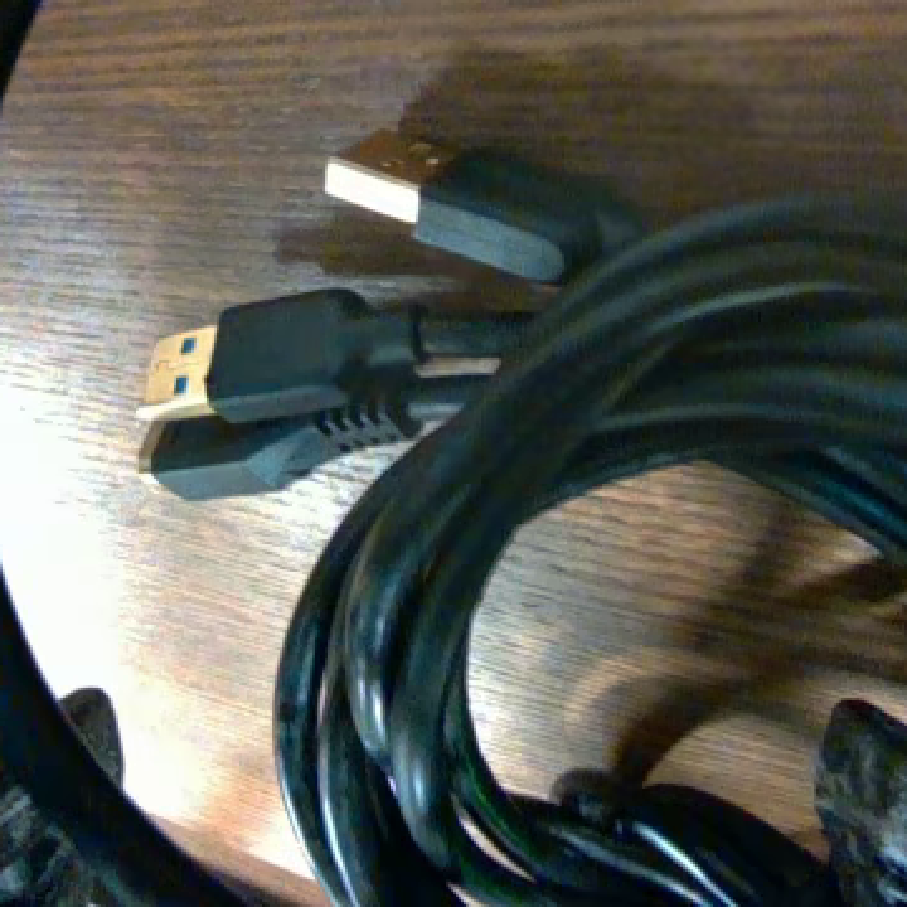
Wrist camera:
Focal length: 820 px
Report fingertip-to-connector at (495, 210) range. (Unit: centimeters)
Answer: About 6.1 centimeters from the connector at (495, 210).
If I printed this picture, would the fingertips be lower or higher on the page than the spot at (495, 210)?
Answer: In the picture, the fingertips appear lower than the spot at (495, 210).
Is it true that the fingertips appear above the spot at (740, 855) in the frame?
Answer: Yes.
